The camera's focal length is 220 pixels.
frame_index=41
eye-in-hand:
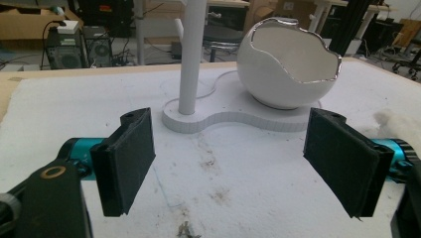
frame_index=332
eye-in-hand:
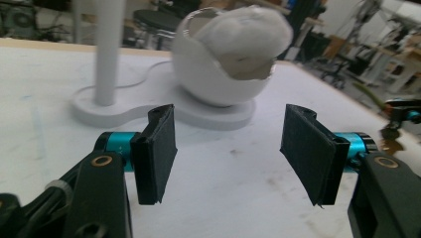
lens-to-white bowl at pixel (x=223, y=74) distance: 9.2 inches
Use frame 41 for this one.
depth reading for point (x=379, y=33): 125.2 inches
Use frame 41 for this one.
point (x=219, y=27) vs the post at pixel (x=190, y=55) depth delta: 42.1 inches
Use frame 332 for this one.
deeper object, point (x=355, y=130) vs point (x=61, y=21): point (x=61, y=21)
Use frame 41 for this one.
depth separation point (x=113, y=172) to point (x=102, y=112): 7.8 inches
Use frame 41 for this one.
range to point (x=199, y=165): 8.5 inches
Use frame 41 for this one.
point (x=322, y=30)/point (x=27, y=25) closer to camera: point (x=27, y=25)
